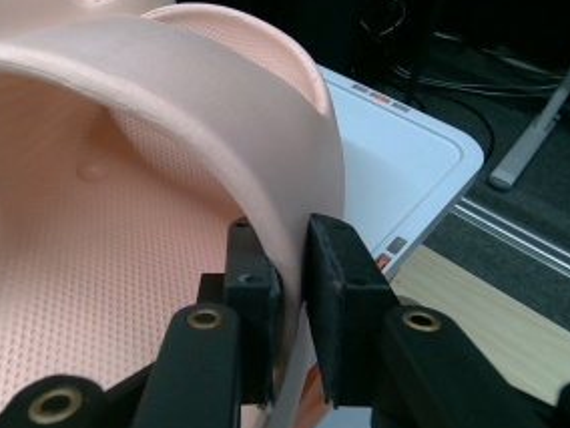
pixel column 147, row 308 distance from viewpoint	16.1 centimeters
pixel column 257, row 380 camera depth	7.6 centimeters
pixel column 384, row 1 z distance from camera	163.1 centimeters
